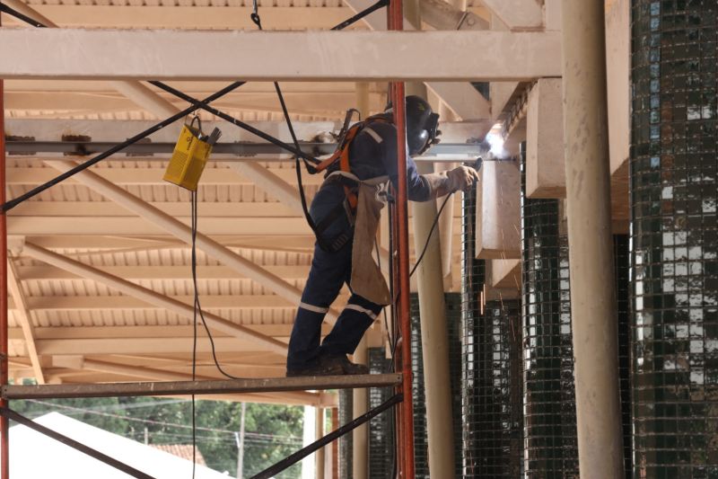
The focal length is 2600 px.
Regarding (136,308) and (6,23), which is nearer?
(6,23)

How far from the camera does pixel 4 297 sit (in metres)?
14.0

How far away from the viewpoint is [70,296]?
51512 mm

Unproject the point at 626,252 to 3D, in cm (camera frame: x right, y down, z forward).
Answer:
(188, 9, 1827)

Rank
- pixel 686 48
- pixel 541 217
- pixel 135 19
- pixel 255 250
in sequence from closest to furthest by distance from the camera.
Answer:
1. pixel 686 48
2. pixel 541 217
3. pixel 135 19
4. pixel 255 250

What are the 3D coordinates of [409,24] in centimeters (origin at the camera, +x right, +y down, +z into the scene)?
(42, -176, 2140)

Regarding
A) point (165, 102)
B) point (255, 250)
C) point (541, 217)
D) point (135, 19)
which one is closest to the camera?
point (541, 217)

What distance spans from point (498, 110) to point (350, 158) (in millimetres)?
3898

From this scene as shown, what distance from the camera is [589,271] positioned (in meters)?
13.0

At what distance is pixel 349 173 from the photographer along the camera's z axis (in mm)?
15255

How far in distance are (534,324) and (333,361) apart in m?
2.04

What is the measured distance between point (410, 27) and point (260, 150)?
160cm

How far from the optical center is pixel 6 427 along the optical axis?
13736 millimetres

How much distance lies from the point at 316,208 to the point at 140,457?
18639 mm

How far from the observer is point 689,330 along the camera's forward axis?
11025mm

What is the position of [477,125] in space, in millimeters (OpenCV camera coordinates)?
(902, -871, 19909)

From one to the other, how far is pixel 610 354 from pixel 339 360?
274cm

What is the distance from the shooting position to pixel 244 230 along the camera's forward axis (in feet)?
140

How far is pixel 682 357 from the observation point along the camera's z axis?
1102 centimetres

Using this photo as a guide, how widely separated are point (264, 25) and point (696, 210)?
77.0 feet

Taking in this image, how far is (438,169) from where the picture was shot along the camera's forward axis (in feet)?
84.7

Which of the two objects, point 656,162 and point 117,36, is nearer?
point 656,162

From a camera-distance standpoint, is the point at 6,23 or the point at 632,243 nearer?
the point at 632,243
